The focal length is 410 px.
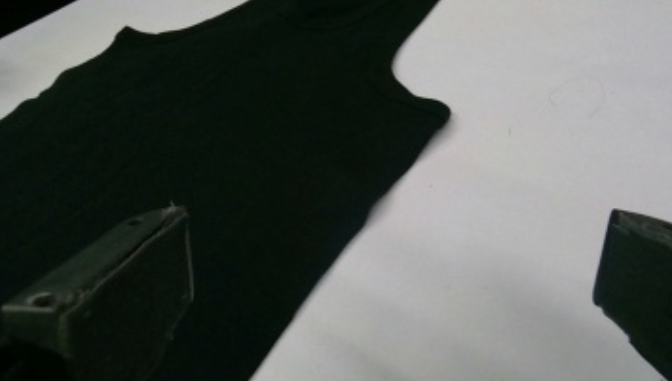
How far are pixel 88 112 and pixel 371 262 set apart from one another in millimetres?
286

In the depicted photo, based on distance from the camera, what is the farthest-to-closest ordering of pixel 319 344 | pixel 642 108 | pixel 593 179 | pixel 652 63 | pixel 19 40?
pixel 19 40 → pixel 652 63 → pixel 642 108 → pixel 593 179 → pixel 319 344

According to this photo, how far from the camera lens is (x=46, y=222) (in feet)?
0.867

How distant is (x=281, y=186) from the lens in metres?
0.237

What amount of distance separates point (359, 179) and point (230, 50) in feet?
0.690

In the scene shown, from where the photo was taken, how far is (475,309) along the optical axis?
169 mm

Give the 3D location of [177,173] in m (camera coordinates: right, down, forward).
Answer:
(-0.100, -0.011, 0.265)

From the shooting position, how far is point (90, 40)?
1.541ft

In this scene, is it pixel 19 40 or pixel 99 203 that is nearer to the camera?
pixel 99 203

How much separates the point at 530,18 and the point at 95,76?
0.386m

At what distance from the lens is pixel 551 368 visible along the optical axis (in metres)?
0.147

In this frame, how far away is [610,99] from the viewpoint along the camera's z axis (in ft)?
0.766

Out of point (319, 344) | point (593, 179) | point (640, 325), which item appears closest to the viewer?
point (640, 325)

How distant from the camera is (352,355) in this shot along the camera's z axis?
0.168 metres

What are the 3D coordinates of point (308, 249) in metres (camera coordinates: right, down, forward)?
(-0.013, 0.029, 0.205)

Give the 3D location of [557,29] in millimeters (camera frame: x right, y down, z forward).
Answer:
(162, -118, 294)

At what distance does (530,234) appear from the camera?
18.7cm

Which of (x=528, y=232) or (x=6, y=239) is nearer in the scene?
(x=528, y=232)

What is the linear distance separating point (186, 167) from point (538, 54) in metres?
0.248

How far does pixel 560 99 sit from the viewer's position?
9.56 inches

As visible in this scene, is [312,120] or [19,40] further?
[19,40]

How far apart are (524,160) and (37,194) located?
0.313m
